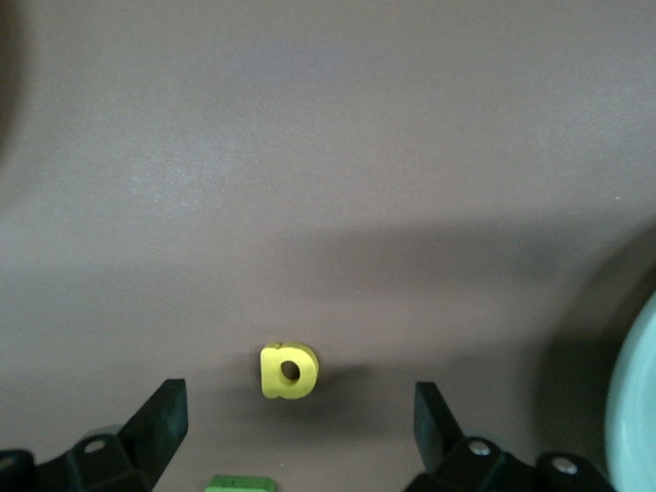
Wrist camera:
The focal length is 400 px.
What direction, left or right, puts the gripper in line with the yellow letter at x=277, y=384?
Left.
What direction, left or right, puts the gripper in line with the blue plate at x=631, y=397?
Right.
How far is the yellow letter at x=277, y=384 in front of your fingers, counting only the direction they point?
0.017 m.
